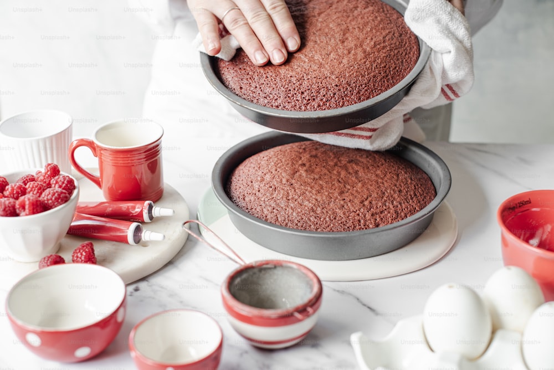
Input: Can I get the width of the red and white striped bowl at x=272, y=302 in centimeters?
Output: 8.1 centimeters
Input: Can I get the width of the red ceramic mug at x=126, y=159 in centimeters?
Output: 9.8 centimeters
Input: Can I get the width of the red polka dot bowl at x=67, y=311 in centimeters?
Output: 9.9 centimeters
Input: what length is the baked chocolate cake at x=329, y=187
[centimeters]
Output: 20.6 centimeters
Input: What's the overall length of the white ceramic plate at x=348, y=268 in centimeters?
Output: 23.4 centimeters
